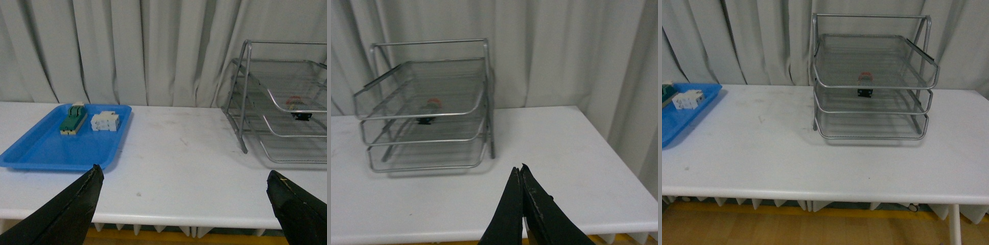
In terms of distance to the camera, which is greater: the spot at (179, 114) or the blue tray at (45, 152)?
The spot at (179, 114).
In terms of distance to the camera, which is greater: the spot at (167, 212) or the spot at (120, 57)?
The spot at (120, 57).
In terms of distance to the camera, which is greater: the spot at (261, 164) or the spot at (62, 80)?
The spot at (62, 80).
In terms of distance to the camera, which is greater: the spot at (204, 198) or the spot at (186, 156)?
The spot at (186, 156).
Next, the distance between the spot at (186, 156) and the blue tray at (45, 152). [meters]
~0.371 metres.
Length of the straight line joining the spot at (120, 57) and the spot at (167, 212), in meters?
~0.488 metres.
